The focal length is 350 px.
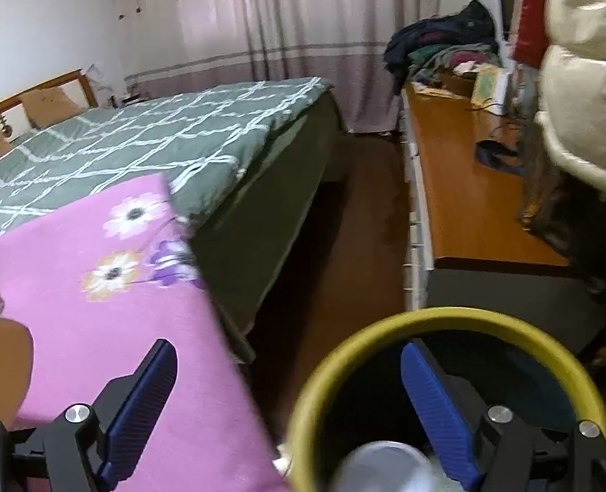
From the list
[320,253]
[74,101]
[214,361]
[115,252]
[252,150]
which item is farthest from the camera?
[74,101]

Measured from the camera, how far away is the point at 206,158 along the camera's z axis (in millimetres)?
916

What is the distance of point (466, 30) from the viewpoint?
5.090ft

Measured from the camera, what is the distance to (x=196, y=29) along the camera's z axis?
8.157 ft

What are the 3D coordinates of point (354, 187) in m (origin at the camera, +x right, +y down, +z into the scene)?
(0.311, -0.356, 2.056)

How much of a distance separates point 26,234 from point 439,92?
1.71 metres

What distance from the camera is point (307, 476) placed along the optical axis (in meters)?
0.17

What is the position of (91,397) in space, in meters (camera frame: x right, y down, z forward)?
(-0.130, 0.094, 0.168)

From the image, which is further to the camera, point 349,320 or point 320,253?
point 320,253

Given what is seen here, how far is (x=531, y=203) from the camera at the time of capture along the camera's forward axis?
0.53 meters

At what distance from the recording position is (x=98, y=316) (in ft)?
0.74

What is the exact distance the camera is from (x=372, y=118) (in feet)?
8.62

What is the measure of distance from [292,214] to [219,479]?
107.9 cm

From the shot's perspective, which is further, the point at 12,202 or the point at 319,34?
the point at 319,34

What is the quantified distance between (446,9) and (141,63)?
2765 mm

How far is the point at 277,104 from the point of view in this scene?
4.601ft

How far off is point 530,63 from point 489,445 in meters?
0.60

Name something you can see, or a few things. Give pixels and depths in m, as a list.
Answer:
- wooden sideboard (470,192): 0.674 m
- yellow-rimmed trash bin (308,393): 0.220 m
